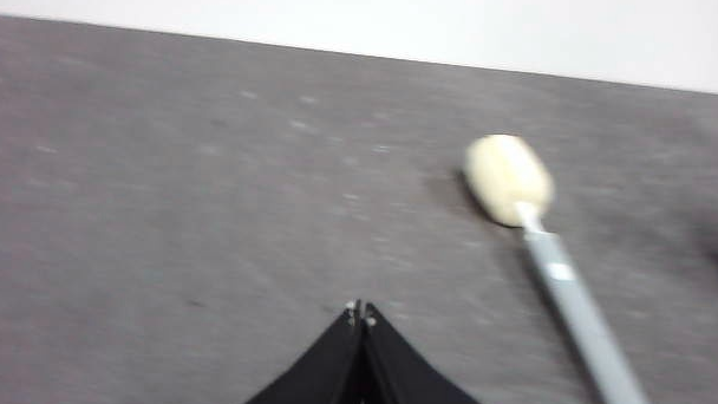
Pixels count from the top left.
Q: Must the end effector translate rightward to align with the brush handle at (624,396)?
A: yes
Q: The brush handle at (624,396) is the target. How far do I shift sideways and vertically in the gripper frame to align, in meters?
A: 0.135 to the right / 0.113 down
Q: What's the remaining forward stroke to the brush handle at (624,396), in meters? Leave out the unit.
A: 0.111
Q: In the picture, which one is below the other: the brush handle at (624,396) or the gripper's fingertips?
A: the brush handle at (624,396)
